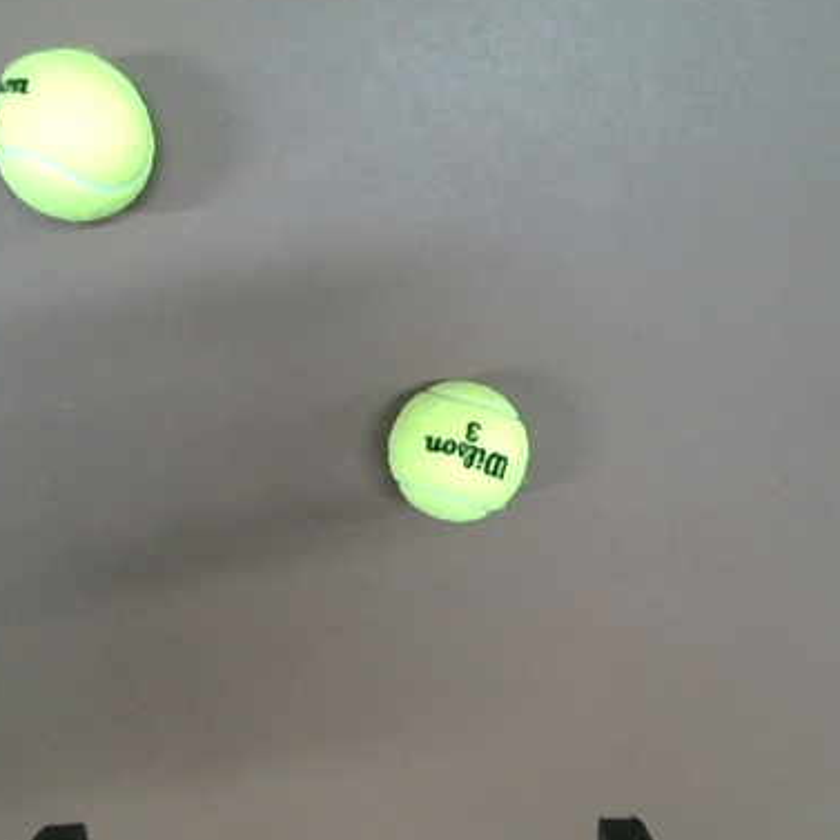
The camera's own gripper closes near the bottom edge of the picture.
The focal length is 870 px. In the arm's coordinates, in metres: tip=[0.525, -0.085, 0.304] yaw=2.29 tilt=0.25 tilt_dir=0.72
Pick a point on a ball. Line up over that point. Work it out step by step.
Ball: at (67, 119)
Going straight down, the gripper lands at: (373, 424)
Offset right in the image ≈ -0.118 m
Offset up in the image ≈ 0.143 m
Image right, in the arm's axes = (cos(yaw), sin(yaw)) = (cos(2.29), sin(2.29)) = (-0.659, 0.752)
Image up, in the arm's axes = (-sin(yaw), cos(yaw)) = (-0.752, -0.659)
Move = offset right * image right + offset up * image up = -0.118 * (-0.659, 0.752) + 0.143 * (-0.752, -0.659) = (-0.030, -0.183) m
Target = tip + move = (0.525, -0.085) + (-0.030, -0.183) = (0.495, -0.268) m
Length of the move = sqrt((-0.030)^2 + (-0.183)^2) = 0.185 m
Lined up already (within 0.02 m)? 0.185 >= 0.02, so no
